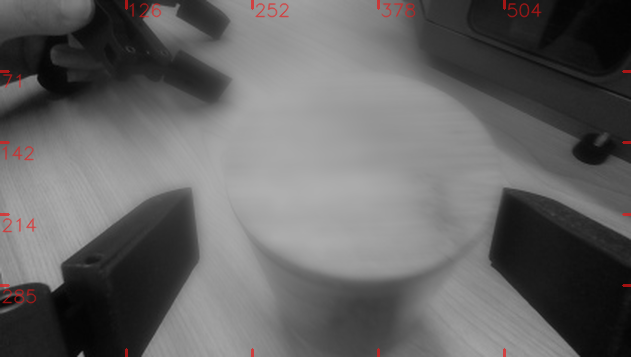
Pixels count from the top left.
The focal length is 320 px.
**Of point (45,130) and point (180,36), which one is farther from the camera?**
Point (180,36) is the more distant one.

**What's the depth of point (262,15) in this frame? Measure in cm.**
34.9cm, roughly.

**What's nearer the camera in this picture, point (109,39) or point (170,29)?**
Point (109,39), by the look of it.

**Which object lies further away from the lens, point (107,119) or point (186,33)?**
Point (186,33) is the farther one.

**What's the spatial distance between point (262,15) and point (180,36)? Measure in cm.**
About 8.9cm apart.

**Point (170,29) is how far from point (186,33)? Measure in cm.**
Estimated: 2.3cm.

